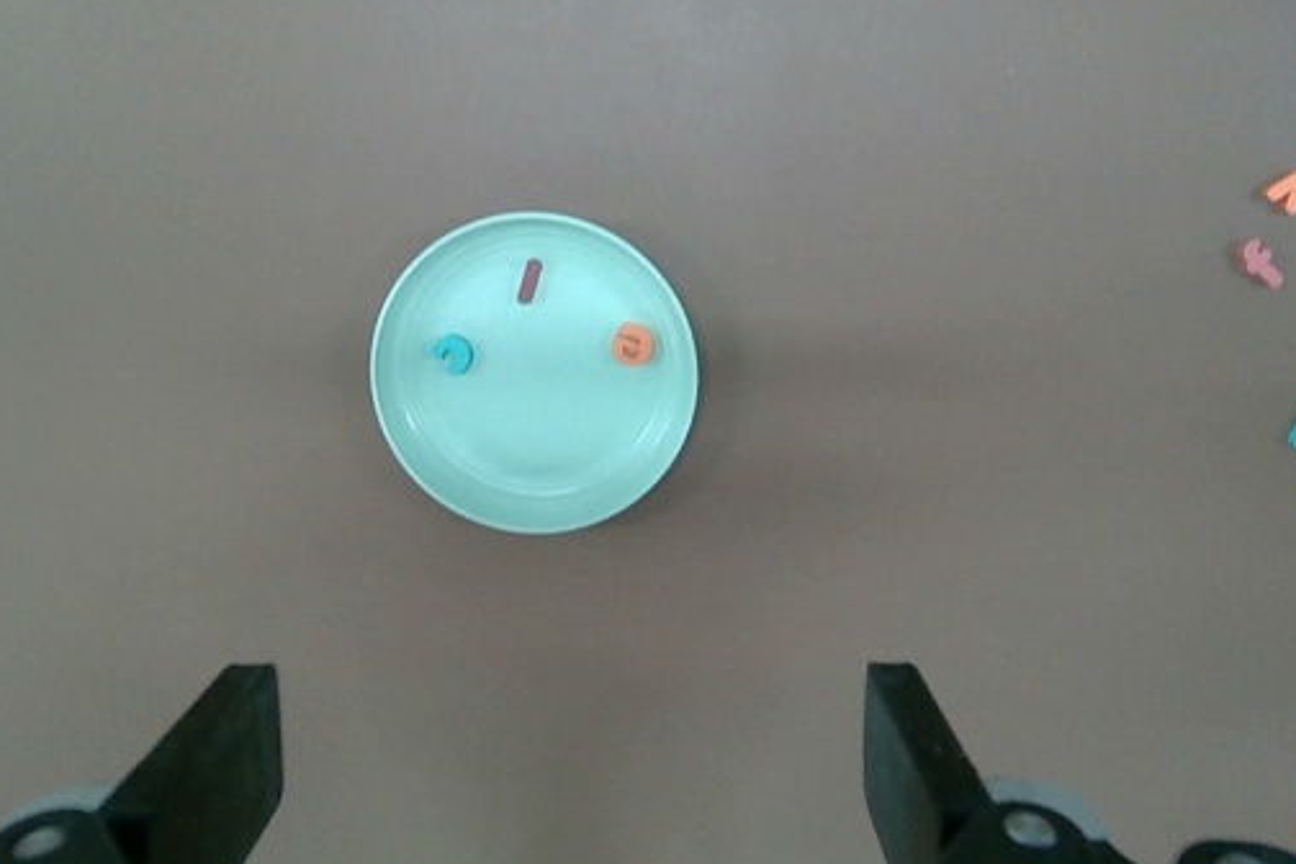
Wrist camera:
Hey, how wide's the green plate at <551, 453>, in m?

~0.197 m.

